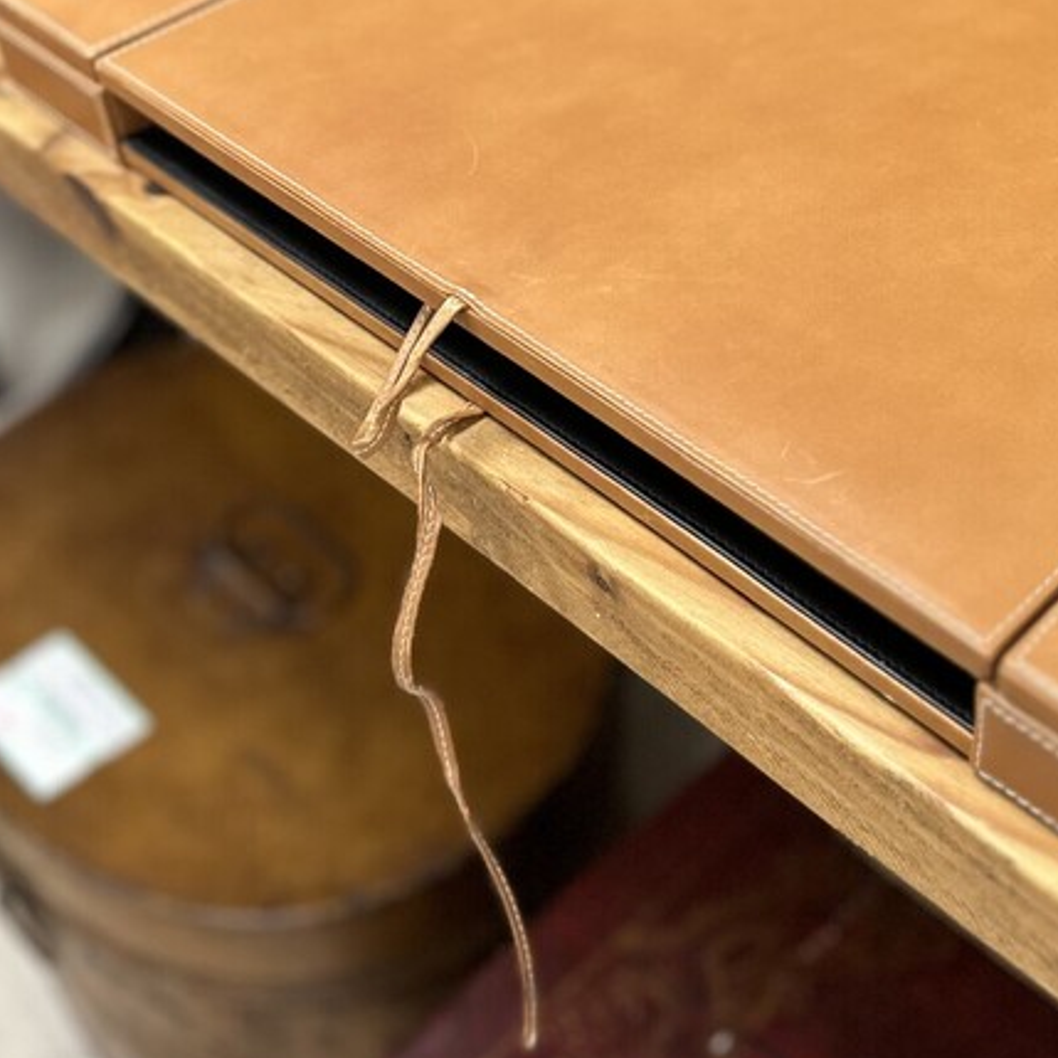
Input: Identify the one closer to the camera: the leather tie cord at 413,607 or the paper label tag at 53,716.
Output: Looks like the leather tie cord.
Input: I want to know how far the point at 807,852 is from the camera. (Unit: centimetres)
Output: Roughly 116.2 centimetres.
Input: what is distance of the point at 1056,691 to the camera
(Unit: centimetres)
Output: It's roughly 66.8 centimetres from the lens.
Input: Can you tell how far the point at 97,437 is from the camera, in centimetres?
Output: Looks like 139.6 centimetres.
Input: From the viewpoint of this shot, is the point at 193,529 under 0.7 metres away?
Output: no
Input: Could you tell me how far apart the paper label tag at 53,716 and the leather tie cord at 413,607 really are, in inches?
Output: Just about 20.2 inches.
